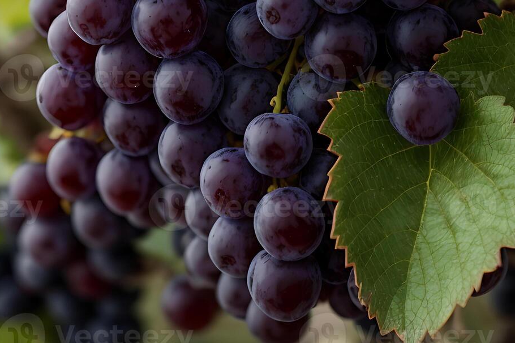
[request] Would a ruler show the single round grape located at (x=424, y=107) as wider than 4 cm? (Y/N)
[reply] N
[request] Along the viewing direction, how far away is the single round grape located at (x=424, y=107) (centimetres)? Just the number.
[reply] 24.1
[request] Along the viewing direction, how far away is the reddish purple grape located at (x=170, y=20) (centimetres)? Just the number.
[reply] 25.0
